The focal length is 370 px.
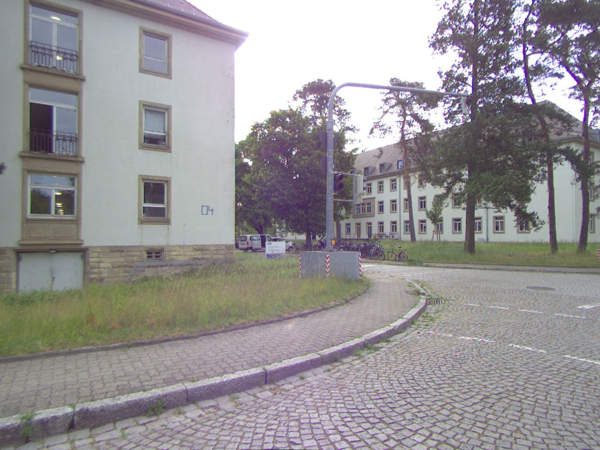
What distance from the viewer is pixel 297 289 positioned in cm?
866

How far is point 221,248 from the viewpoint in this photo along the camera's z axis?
63.8ft

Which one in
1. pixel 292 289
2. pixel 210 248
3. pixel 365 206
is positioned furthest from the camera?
pixel 365 206

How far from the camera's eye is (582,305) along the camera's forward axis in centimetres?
827

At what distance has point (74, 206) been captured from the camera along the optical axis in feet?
52.0

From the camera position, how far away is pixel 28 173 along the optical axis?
60.6ft

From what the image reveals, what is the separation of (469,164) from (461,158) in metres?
4.86

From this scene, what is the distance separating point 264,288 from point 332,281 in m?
2.55

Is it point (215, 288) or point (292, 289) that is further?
point (292, 289)

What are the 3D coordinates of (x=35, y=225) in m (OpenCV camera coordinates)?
(-11.04, 0.04, 14.97)

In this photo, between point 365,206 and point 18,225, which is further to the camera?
point 365,206

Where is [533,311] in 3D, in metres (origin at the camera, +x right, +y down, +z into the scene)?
(4.76, 1.69, 7.73)

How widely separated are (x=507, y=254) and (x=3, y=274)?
1011 inches

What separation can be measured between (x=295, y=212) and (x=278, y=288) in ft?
96.7

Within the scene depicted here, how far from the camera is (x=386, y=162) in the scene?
66732 mm

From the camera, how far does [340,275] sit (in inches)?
417

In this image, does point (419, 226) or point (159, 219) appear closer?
point (159, 219)

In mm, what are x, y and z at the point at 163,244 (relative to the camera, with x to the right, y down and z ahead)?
(-6681, 920, 17828)

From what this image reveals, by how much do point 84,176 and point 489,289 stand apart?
1630cm

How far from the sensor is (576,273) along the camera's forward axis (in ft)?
49.0

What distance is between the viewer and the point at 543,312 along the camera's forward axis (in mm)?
7577

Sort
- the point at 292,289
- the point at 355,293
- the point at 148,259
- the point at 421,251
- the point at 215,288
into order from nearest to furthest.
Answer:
the point at 215,288 < the point at 292,289 < the point at 355,293 < the point at 148,259 < the point at 421,251

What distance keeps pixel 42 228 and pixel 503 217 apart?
161ft
